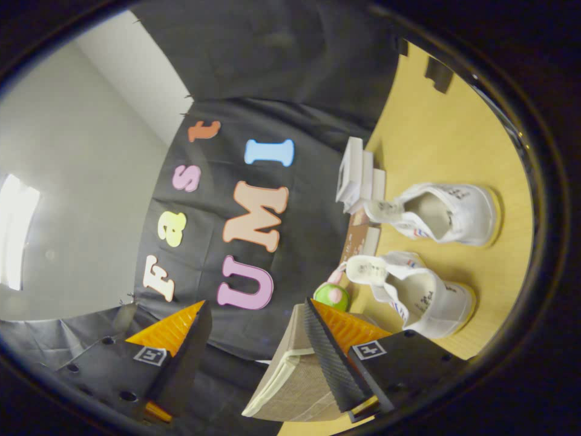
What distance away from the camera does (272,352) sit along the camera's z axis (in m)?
0.843

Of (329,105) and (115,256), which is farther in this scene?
(115,256)

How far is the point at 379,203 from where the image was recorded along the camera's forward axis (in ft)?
0.883

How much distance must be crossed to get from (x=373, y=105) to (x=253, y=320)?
1.471 m

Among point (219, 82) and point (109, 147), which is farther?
point (109, 147)

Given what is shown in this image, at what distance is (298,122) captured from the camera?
108.6cm

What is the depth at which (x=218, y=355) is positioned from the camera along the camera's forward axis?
785 mm

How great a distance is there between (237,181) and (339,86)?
2.783ft

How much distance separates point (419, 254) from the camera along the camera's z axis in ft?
1.017

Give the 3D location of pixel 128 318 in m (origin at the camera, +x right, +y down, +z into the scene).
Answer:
(-1.018, 0.752, 0.793)

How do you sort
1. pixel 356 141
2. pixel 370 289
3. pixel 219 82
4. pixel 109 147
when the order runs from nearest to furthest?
pixel 370 289 → pixel 356 141 → pixel 219 82 → pixel 109 147

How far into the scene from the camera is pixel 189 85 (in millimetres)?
946

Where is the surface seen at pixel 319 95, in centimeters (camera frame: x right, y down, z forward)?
(20.0, -78.4, 90.5)

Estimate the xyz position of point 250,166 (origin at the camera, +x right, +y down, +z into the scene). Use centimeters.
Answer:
(-22.4, -34.6, 111.2)

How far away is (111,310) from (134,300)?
234 millimetres

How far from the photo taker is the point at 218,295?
96.9cm

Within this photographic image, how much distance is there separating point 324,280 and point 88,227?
1745 millimetres

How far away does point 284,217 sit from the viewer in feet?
3.363

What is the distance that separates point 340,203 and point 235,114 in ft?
3.152

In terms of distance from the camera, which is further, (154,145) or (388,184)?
(154,145)

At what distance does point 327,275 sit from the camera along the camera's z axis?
0.932 meters

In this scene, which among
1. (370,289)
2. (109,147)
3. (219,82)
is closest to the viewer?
(370,289)

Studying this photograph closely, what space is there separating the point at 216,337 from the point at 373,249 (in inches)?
39.92
